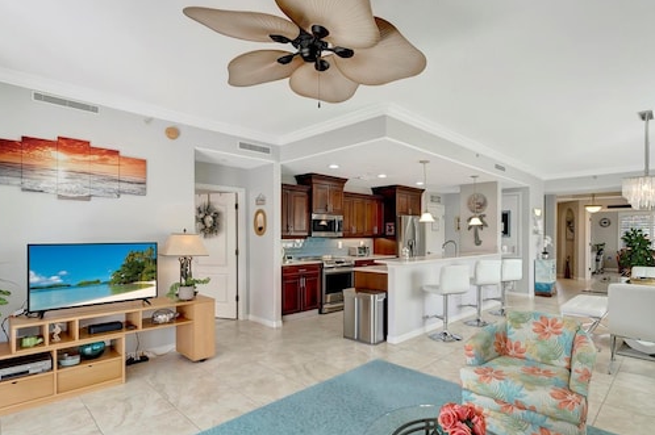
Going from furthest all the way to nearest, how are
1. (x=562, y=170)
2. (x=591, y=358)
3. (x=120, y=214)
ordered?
(x=562, y=170), (x=120, y=214), (x=591, y=358)

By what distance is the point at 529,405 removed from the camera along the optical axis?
6.92 ft

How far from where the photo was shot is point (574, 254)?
11189mm

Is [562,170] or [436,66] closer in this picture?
[436,66]

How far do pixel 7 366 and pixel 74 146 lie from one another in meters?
2.07

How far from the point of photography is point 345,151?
473cm

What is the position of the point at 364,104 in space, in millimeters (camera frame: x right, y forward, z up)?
(426, 3944, 1242)

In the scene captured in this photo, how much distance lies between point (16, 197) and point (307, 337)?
3490 mm

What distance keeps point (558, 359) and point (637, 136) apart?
168 inches

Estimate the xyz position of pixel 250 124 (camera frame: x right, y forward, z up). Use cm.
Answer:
(-100, 477, 122)

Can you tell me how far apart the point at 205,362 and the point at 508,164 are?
6.31 m

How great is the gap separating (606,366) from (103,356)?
17.0 feet

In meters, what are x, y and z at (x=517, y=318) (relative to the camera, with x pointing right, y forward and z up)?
(1.57, 2.78, -0.83)

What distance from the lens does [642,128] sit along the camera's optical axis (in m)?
4.53

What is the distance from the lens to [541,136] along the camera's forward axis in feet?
16.5

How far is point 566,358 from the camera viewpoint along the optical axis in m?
2.49

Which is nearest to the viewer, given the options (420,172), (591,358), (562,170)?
(591,358)

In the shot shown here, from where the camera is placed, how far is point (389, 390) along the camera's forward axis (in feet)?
10.2

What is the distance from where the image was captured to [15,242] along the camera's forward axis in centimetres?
341

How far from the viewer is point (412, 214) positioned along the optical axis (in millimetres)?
8526

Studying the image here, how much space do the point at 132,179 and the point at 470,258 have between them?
16.7ft

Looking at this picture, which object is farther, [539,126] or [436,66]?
[539,126]

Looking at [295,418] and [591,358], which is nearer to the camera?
[591,358]
